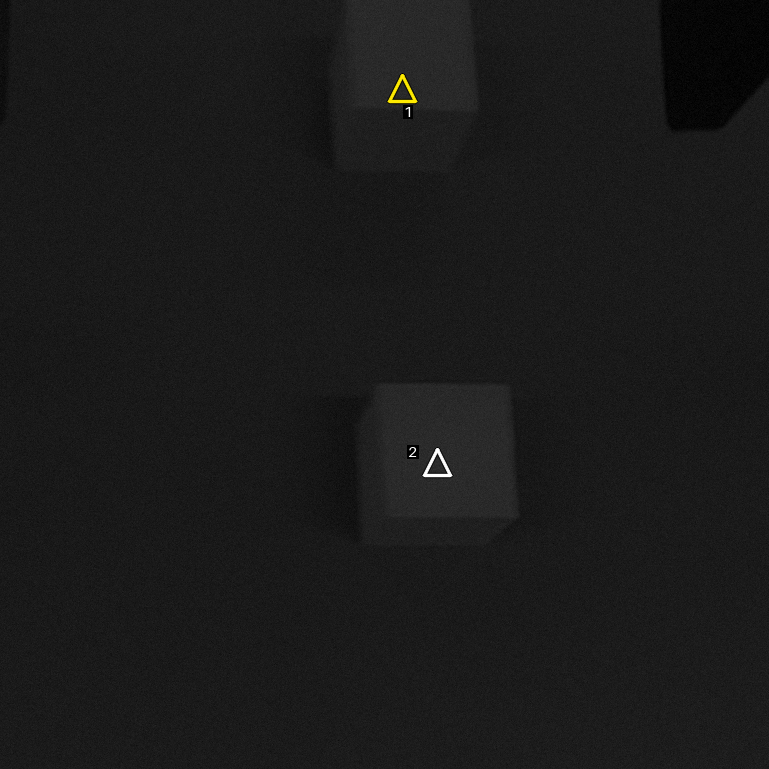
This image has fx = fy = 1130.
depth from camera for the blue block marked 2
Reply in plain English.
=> It's about 48.3 centimetres away.
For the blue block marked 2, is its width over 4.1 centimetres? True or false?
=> true
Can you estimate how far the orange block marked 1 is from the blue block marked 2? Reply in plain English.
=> I'd say 18.9 centimetres.
